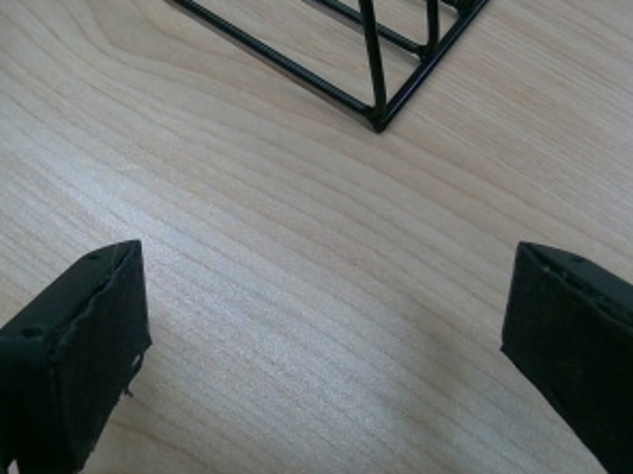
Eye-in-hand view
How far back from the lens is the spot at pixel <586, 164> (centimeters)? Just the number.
14.9
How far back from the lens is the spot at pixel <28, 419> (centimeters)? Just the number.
6.0
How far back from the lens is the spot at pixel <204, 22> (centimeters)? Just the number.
15.3
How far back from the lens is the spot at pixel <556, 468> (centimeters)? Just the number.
11.0
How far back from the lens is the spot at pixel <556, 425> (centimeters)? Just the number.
11.5
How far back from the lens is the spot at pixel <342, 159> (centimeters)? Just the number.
13.8
